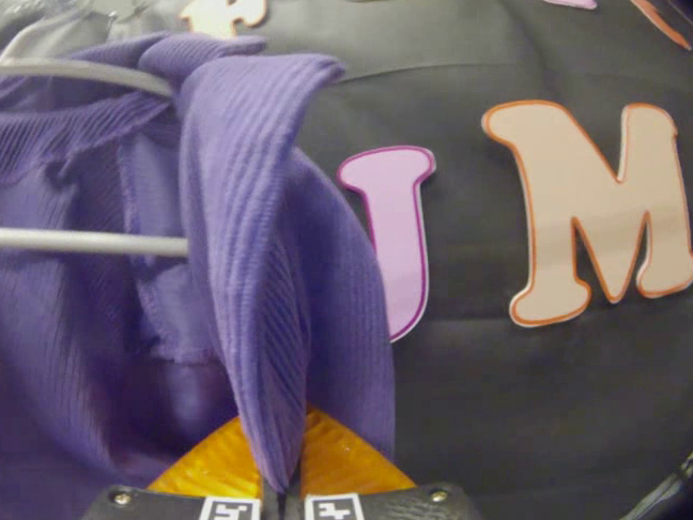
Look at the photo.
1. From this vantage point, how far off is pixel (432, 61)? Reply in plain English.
Pixel (432, 61) appears at a camera distance of 39 cm.
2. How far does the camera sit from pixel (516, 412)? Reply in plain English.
Pixel (516, 412) lies at roughly 37 cm from the camera.
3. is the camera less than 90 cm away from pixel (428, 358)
yes
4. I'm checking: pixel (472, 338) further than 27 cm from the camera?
yes
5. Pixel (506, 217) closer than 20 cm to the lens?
no
